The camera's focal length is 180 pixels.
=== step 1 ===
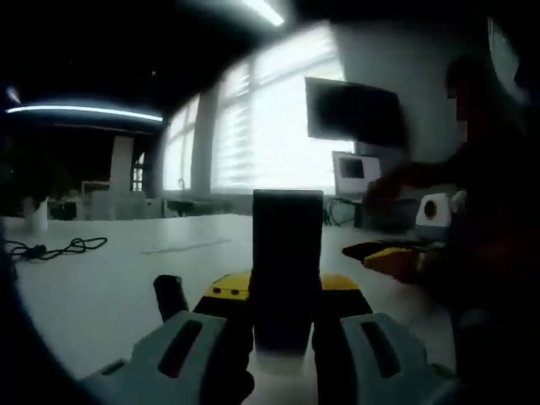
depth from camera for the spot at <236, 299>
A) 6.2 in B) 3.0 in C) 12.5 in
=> B
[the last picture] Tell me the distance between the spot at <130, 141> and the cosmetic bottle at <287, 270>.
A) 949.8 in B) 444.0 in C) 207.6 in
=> C
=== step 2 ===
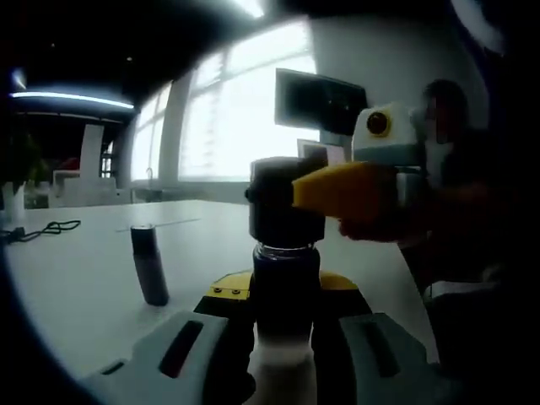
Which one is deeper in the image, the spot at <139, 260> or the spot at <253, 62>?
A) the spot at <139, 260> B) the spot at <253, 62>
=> B
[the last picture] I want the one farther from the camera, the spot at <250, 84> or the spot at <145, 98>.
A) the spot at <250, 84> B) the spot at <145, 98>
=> B
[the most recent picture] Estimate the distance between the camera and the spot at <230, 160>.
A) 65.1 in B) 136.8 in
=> A
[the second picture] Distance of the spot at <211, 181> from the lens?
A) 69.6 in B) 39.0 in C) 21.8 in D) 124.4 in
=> A
